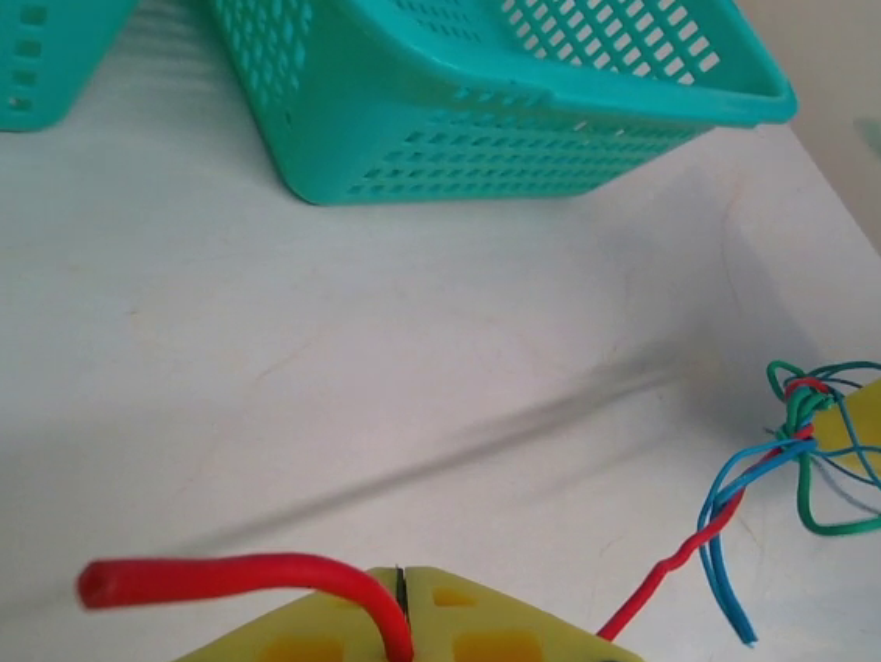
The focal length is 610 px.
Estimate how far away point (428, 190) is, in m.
0.26
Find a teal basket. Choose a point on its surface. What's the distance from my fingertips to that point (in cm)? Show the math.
Where the fingertips would meet: pixel (403, 600), depth ~ 9.4 cm
Teal basket: pixel (383, 100), depth ~ 18.2 cm
Ahead = object depth - fingertip depth = 18.2 - 9.4 = 8.8 cm
Right of the fingertips ~ -0.4 cm
Down from the fingertips ~ -11.6 cm
Total distance = sqrt(ahead**2 + right**2 + down**2) = sqrt(8.8**2 + (-0.4)**2 + (-11.6)**2) = 14.6 cm
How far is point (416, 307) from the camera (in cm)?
25.6
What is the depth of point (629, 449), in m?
0.28
